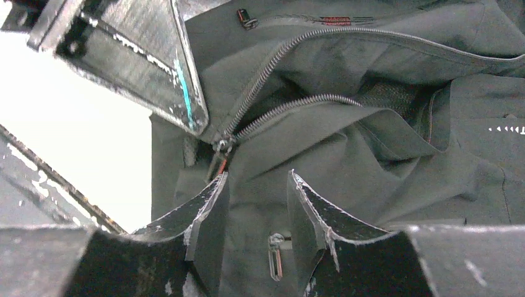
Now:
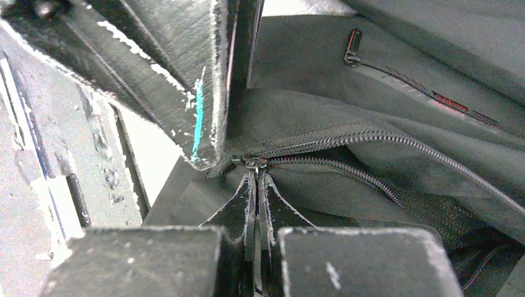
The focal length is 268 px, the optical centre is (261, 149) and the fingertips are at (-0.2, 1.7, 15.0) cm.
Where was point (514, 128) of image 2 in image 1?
[387, 15]
